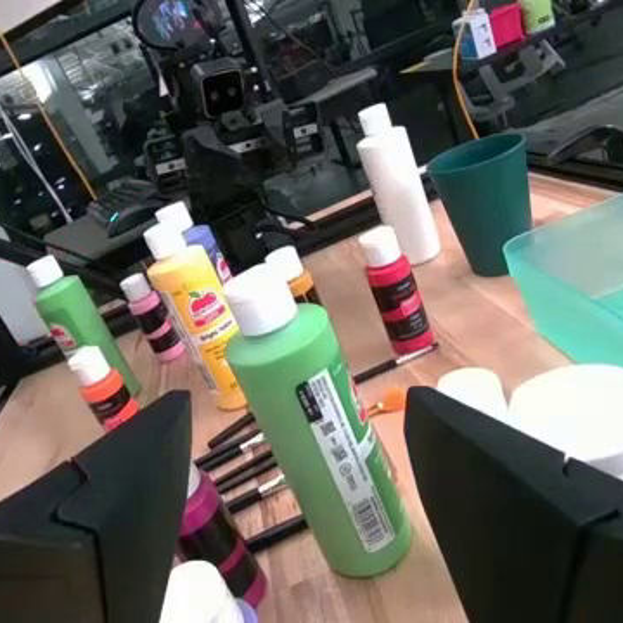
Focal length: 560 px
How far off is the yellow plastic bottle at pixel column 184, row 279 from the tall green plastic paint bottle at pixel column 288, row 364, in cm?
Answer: 21.6 centimetres.
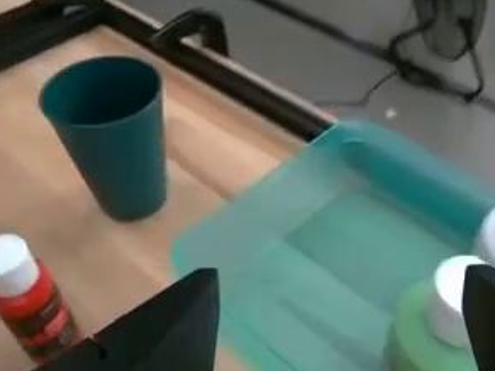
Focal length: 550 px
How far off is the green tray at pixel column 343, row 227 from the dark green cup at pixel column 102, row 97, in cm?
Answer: 20.7 centimetres.
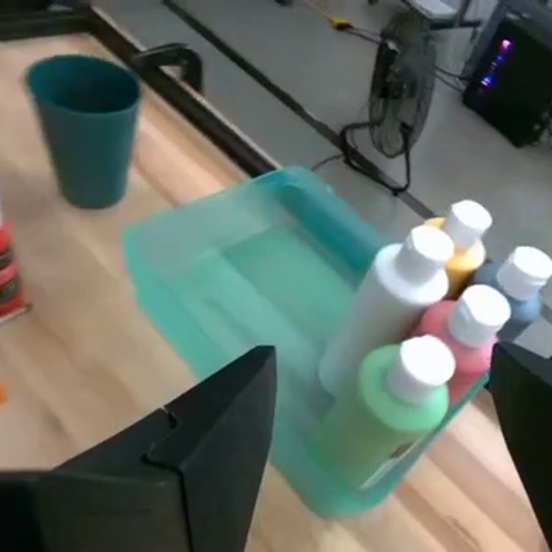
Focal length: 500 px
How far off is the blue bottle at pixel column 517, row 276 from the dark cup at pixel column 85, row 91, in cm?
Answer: 37.2 centimetres.
